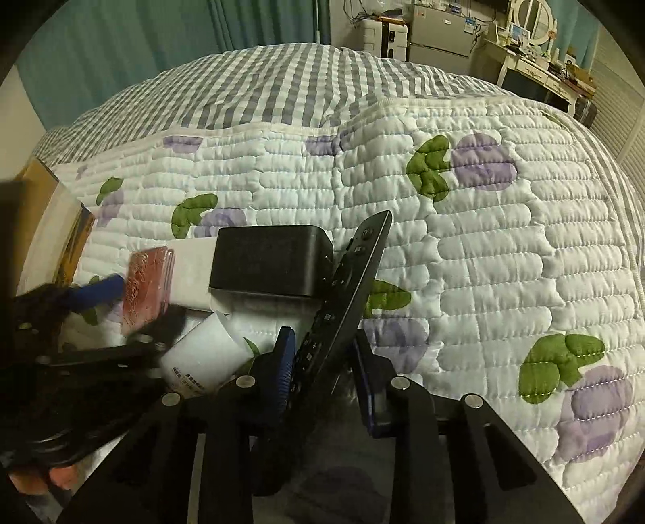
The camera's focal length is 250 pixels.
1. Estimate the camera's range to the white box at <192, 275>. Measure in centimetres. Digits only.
14.4
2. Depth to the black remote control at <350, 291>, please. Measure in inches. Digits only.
4.3
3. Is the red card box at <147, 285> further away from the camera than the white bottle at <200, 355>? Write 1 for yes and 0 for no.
1
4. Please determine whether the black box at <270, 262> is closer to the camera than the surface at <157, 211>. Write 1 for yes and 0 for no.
1
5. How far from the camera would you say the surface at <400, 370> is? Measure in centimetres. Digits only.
10.6
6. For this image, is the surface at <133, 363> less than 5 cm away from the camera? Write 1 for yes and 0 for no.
0
